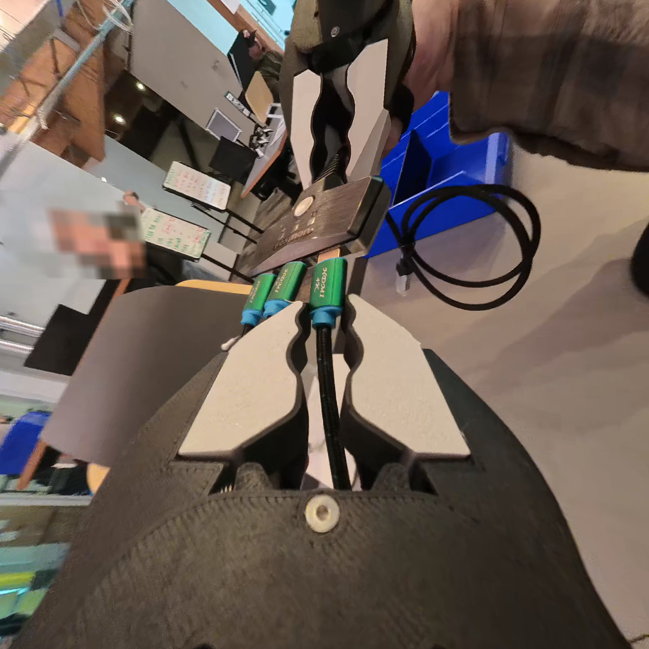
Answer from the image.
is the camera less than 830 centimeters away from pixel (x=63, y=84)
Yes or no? Yes.
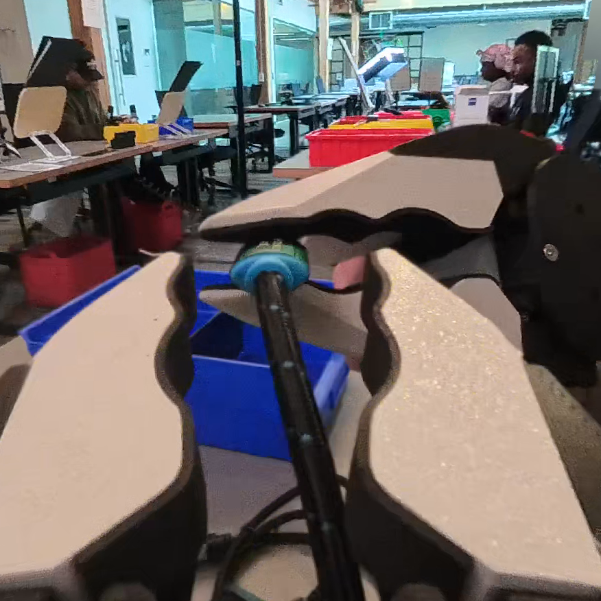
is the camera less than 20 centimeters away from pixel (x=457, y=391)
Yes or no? Yes.
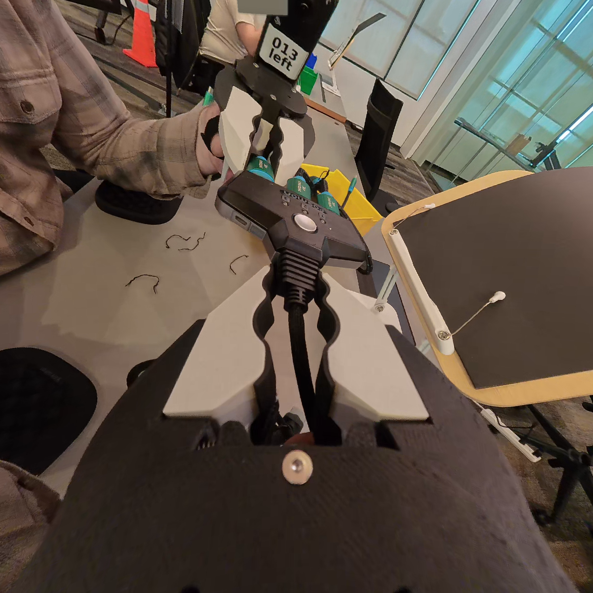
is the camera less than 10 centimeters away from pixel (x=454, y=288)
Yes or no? No.
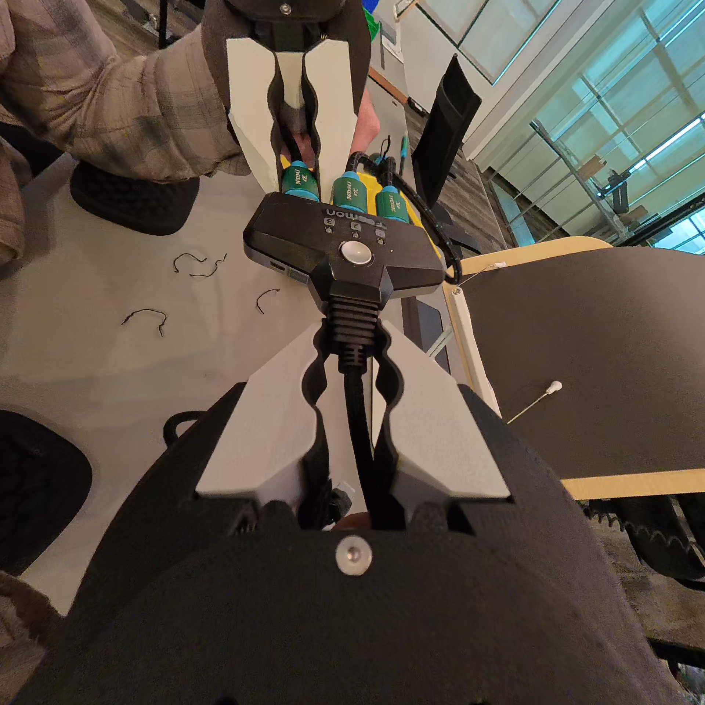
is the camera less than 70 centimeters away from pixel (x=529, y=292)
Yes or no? Yes.
